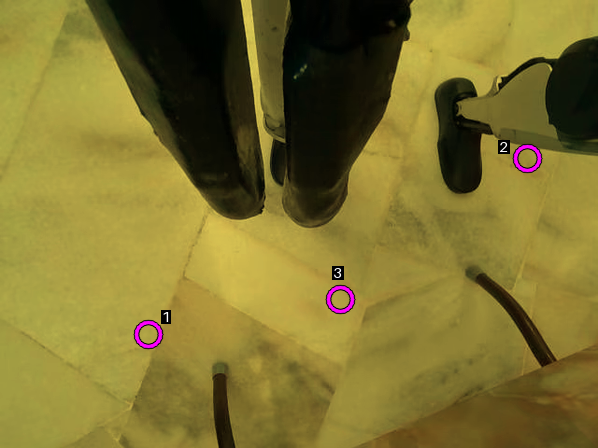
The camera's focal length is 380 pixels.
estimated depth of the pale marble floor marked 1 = 62.5 centimeters.
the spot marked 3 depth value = 64.8 centimeters.
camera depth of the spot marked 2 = 67.5 centimeters.
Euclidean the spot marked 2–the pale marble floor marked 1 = 72.8 centimeters.
